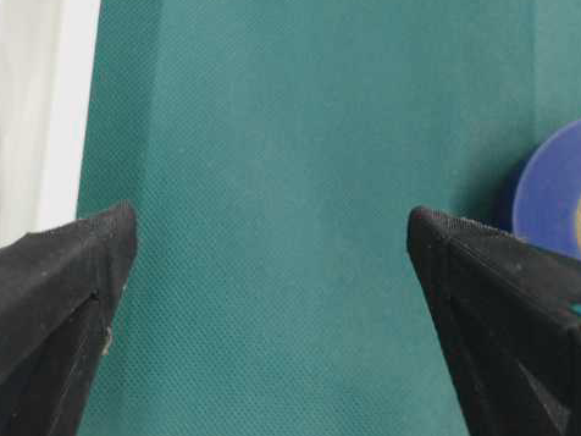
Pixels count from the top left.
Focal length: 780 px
Give me the depth of pixel (468, 310).
A. 0.142 meters
B. 0.095 meters

A.

Camera distance of pixel (421, 371)?
A. 0.043 meters
B. 0.077 meters
C. 0.136 meters
D. 0.241 meters

D.

Is it pixel (175, 386) or pixel (479, 425) that's farther from the camera?
A. pixel (479, 425)
B. pixel (175, 386)

B.

Less than 0.097 meters from the camera: is that where pixel (431, 401) is?
A. Yes
B. No

B.

